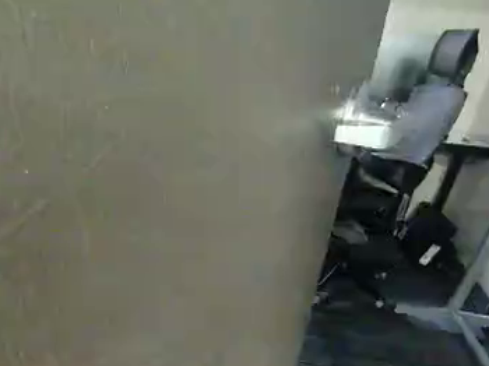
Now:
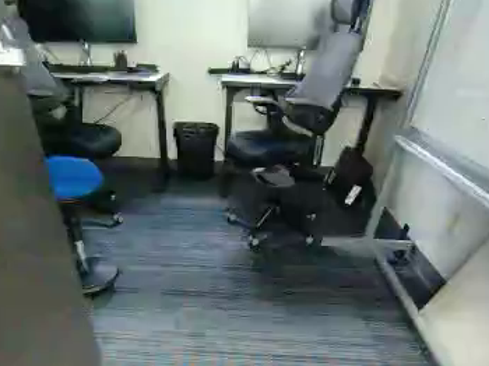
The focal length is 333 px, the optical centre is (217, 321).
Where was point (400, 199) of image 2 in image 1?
out of view
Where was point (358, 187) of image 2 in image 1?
[437, 247]
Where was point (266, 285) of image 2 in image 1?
[329, 355]
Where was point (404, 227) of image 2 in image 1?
out of view
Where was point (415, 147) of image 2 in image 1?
out of view
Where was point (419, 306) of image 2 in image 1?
out of view
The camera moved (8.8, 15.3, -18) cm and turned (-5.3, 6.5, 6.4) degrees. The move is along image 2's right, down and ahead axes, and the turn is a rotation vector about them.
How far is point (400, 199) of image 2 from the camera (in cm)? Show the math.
In image 1: out of view, so can't triangulate
Depth by eye ≈ 221.1 cm
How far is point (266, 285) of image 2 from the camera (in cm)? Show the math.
In image 1: (329, 355)
Lens distortion: small
Without the rotation = (329, 355) rotated by (5.3, -6.5, -6.4) degrees = (289, 313)
Disparity in y = 313 − 285 = 28 px
Pixels from centre = 313 − 321 = -8 px
Depth = (focal length × move down − pixels from centre × move ahead) ÷ disparity = (333 × 15.3 − (-8) × (-18)) ÷ 28 = (5094.9 − 144) ÷ 28 = 4950.9 ÷ 28 = 176.8 cm
